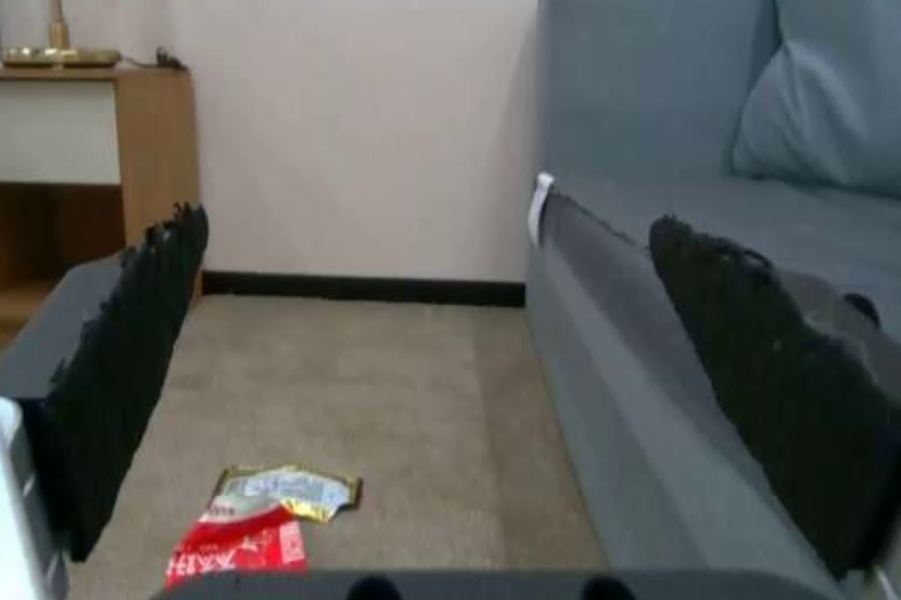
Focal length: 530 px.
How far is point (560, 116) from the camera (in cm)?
111.5
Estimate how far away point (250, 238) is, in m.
1.369
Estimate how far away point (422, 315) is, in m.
1.301
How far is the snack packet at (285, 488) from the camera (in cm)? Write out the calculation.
True size: about 20.2 cm
Endpoints: (222, 475), (357, 504)
Size in the image = sqrt((357 - 222)^2 + (504 - 475)^2) = 138 px
Depth = focal length * true size / size in the image = 530 * 20.2 / 138 = 77.6 cm
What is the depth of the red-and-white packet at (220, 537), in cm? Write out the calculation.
True size: about 14.0 cm
Endpoints: (178, 543), (299, 527)
Size in the image = sqrt((299 - 178)^2 + (543 - 527)^2) = 122 px
Depth = focal length * true size / size in the image = 530 * 14.0 / 122 = 60.8 cm
